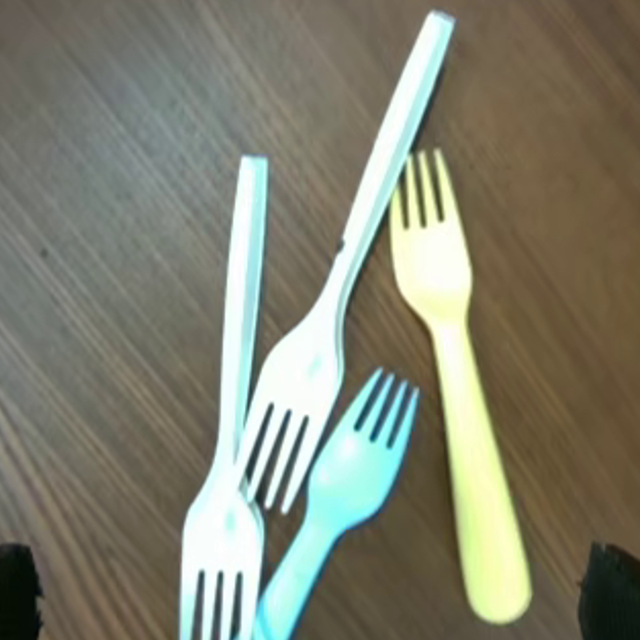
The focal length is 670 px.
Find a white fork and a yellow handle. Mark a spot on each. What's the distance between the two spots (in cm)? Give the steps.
White fork: pixel (223, 518), depth ≈ 22.2 cm
Yellow handle: pixel (497, 569), depth ≈ 22.5 cm
Gap across the image ≈ 9.5 cm
Depth gap = 22.5 - 22.2 = 0.3 cm
Straight-line distance = √(gap across the image² + depth gap²) = √(9.5² + 0.3²) = 9.5 cm
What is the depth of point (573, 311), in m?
0.237
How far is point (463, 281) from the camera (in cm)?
23.1
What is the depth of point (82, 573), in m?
0.219
